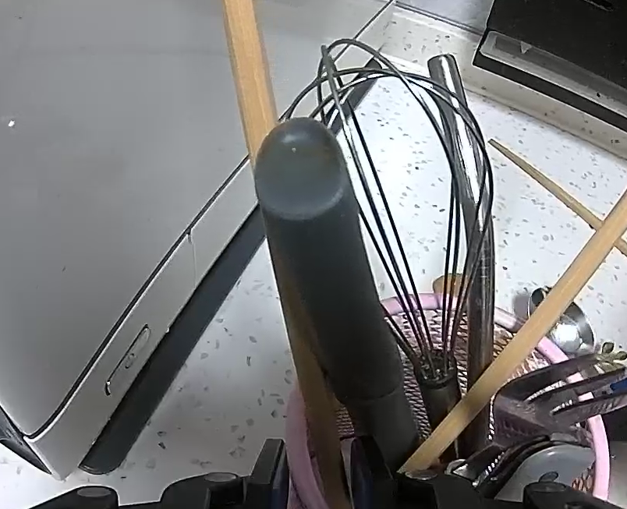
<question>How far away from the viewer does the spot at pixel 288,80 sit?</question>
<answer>Roughly 254 millimeters.</answer>
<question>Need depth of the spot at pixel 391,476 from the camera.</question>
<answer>Roughly 103 millimeters.</answer>
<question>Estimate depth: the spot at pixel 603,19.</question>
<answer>Roughly 309 millimeters.</answer>
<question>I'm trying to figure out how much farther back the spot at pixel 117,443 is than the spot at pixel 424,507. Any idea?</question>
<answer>Roughly 122 millimeters.</answer>
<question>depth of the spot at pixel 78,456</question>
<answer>Roughly 185 millimeters.</answer>
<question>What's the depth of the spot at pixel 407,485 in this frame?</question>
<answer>Roughly 98 millimeters.</answer>
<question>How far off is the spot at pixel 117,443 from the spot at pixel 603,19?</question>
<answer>Roughly 355 millimeters.</answer>
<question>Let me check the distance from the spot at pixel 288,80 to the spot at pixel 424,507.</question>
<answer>Roughly 205 millimeters.</answer>
